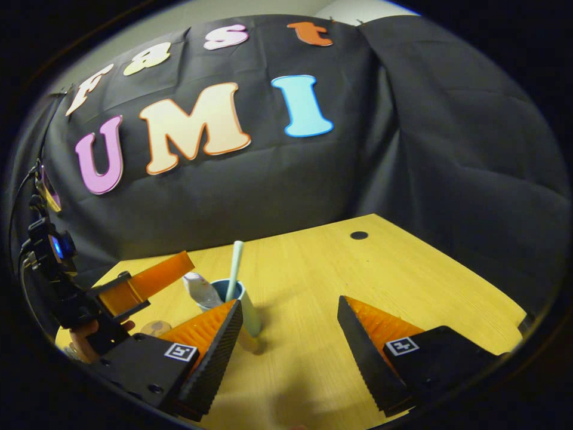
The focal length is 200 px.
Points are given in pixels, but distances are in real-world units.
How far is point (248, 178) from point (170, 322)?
51.6 cm

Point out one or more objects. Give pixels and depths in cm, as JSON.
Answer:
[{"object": "coaster", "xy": [156, 327], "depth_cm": 25.0}]

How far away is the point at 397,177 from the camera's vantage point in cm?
68.2

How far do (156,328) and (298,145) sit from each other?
2.278ft

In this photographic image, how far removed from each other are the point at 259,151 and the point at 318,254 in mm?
404

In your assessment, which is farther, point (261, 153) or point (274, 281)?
point (261, 153)

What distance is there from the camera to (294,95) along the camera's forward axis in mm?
543

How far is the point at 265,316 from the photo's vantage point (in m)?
0.29

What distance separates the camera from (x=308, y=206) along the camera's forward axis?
67.4 centimetres

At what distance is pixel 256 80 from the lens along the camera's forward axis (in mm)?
503

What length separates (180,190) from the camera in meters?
0.57

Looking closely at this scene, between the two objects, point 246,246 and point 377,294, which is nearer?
point 377,294

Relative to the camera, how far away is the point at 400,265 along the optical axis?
0.34m

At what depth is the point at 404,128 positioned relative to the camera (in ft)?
2.00

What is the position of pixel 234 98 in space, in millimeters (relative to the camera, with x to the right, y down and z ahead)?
(-174, -446, 513)

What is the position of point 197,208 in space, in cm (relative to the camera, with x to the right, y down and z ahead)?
(-30.4, -2.8, 60.6)

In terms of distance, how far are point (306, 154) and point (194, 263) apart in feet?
1.78

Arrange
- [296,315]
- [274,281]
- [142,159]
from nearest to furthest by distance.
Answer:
[296,315]
[274,281]
[142,159]
